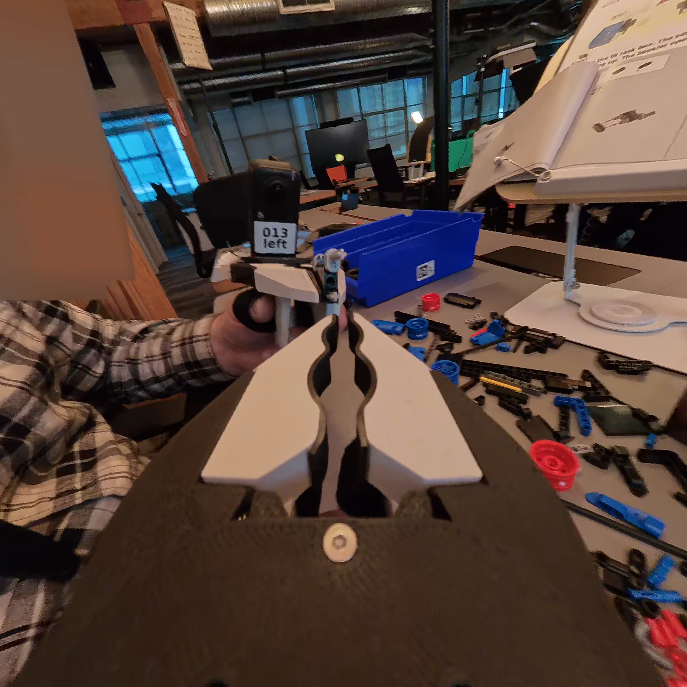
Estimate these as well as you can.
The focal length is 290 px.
- closer to viewer point <405, 218> vs the blue plastic bin located at <405, 245>: blue plastic bin located at <405, 245>
- more distant of the white stand located at <572, 308> / point <197, 261>: point <197, 261>
- the open instruction booklet located at <613, 122> depth (from camera) (inches): 11.6
- farther one between the grey table located at <520, 290> and point <239, 364>: grey table located at <520, 290>
